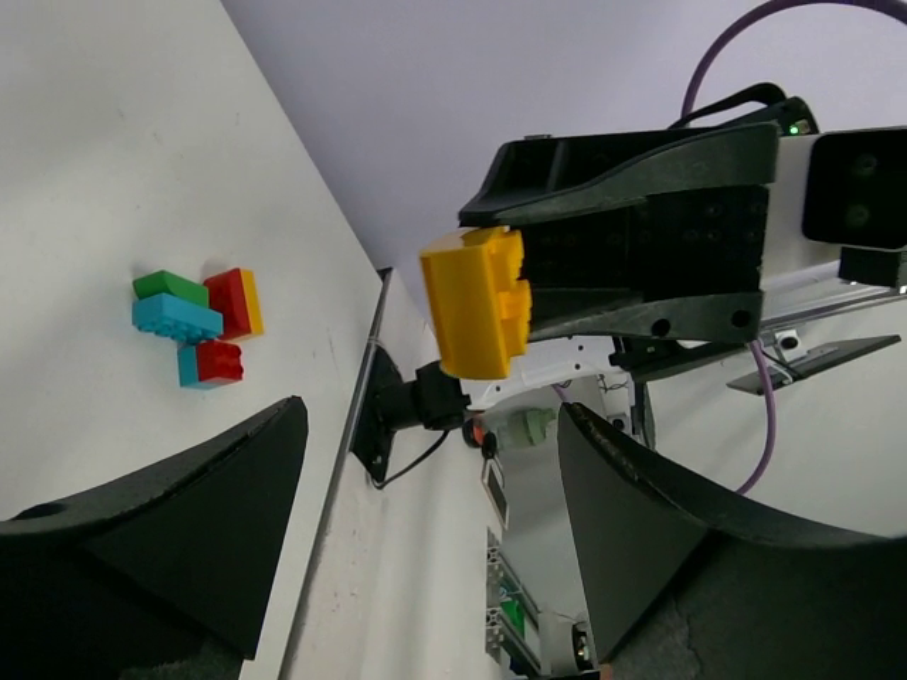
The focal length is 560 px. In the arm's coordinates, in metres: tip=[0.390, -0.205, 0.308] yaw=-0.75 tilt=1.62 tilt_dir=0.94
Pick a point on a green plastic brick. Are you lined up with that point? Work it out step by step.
Green plastic brick: at (162, 282)
Where the gripper would land if lowered vertically: left of the picture
Gap right in the picture ≈ 0.038 m
Gap up in the picture ≈ 0.243 m
Picture right, in the arm's axes = (cos(yaw), sin(yaw)) = (cos(-0.75), sin(-0.75)) = (0.732, -0.682)
Picture up, in the arm's axes = (-sin(yaw), cos(yaw)) = (0.682, 0.732)
Move = gap right * picture right + gap up * picture up = 0.038 * (0.732, -0.682) + 0.243 * (0.682, 0.732) = (0.194, 0.152) m
Target = tip + move = (0.390, -0.205) + (0.194, 0.152) = (0.584, -0.053) m
Distance to move = sqrt(0.194^2 + 0.152^2) = 0.246 m
Lined up (within 0.02 m)? 0.246 >= 0.02, so no
